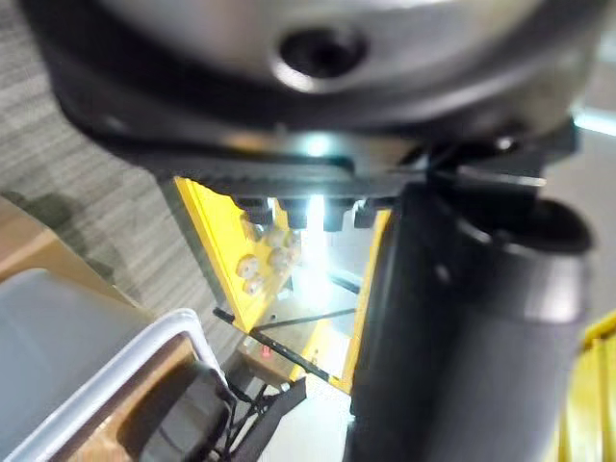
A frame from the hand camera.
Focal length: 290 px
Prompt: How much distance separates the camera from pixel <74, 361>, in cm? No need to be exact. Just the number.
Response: 38

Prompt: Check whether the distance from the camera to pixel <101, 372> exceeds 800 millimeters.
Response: No

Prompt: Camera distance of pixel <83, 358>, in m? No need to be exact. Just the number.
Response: 0.38

